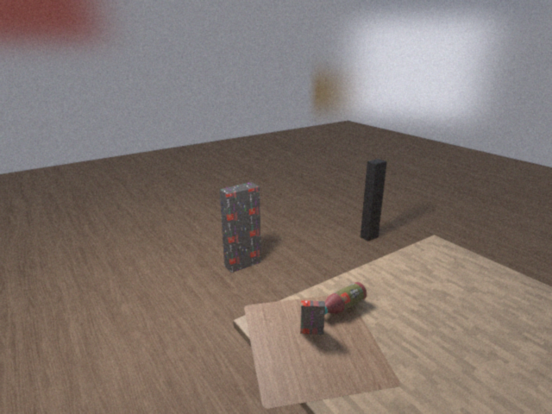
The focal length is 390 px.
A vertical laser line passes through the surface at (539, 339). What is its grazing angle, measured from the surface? roughly 90°
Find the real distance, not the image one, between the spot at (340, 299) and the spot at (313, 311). roughly 5.0 in
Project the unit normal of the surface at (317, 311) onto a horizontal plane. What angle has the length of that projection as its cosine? roughly 0°
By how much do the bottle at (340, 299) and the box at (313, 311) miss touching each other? roughly 1.3 in
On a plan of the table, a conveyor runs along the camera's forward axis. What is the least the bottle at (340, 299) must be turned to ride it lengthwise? roughly 53°
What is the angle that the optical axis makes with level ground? roughly 24°
